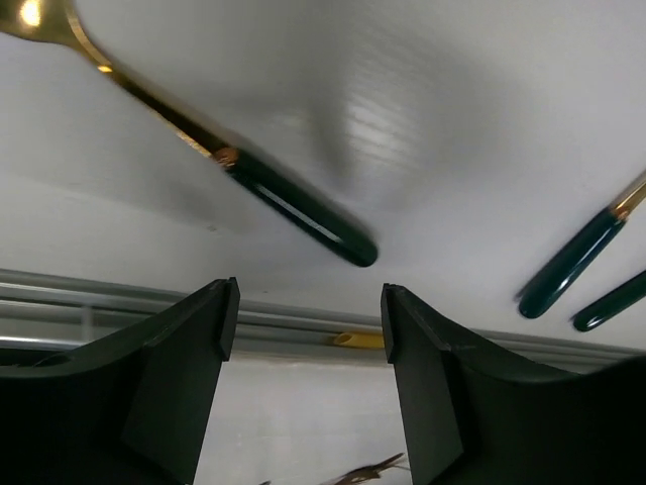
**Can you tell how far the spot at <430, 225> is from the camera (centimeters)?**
18.3 cm.

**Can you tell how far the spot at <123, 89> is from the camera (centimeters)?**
11.2 cm.

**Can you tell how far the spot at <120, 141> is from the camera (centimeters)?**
12.4 cm.

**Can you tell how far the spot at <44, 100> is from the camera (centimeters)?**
11.0 cm.

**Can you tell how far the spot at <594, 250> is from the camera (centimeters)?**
20.8 cm.

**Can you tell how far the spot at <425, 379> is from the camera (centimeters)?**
9.6 cm.

